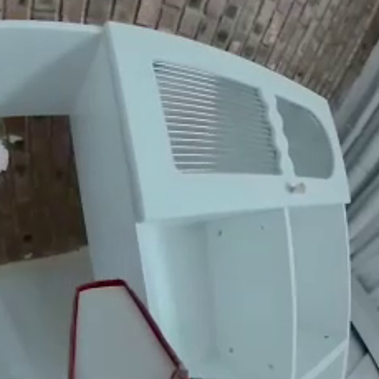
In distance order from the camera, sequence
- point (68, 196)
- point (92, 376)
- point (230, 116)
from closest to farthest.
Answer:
point (92, 376)
point (230, 116)
point (68, 196)

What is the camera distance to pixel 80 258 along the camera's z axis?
969mm

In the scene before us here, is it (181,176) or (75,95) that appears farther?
(75,95)

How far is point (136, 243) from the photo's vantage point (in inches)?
11.92

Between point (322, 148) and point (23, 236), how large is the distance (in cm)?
97.7

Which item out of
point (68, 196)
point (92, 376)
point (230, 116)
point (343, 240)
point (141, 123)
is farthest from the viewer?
point (68, 196)

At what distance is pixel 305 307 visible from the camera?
2.410ft

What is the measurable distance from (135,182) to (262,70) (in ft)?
1.358

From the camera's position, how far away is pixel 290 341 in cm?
46.1

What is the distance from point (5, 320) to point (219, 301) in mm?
732

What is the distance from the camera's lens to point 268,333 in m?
0.502

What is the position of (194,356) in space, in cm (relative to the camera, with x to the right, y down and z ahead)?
(3.4, 43.3, 56.9)

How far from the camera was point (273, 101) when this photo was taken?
542mm

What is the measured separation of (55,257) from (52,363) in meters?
0.454

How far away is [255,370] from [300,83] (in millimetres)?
1050

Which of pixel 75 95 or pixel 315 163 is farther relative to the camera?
pixel 315 163

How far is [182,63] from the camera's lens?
1.341ft

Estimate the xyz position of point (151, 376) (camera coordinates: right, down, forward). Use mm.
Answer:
(-11, 71, 78)

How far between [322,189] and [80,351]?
622mm

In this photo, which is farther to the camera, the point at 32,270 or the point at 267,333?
the point at 32,270

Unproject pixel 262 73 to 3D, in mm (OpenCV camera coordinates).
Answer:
(157, -245, 546)

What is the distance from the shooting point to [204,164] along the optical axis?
0.383 metres

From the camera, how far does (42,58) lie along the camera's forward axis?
349mm
